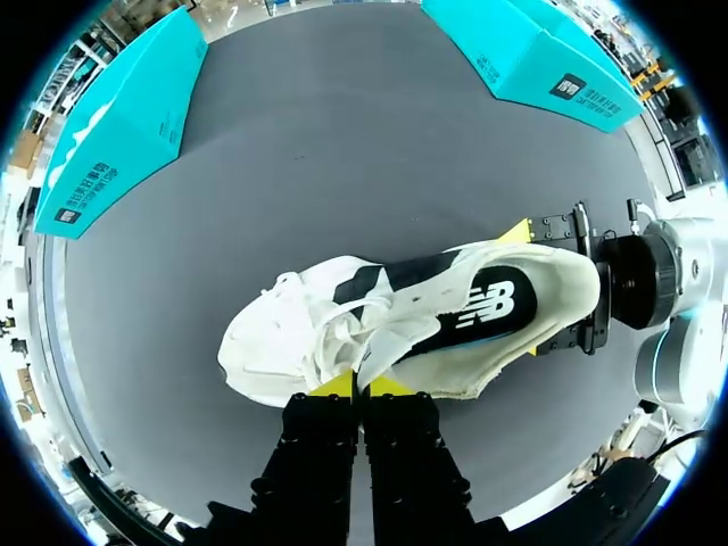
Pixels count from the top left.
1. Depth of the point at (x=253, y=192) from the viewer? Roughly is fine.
213 mm
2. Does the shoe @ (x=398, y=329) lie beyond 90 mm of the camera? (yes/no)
yes
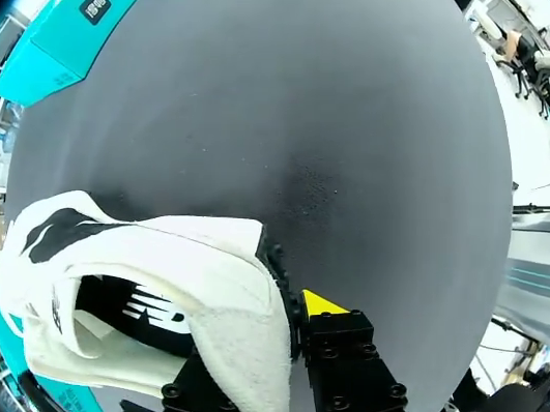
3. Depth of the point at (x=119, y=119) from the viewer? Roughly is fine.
187 mm
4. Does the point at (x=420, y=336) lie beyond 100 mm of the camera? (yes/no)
yes
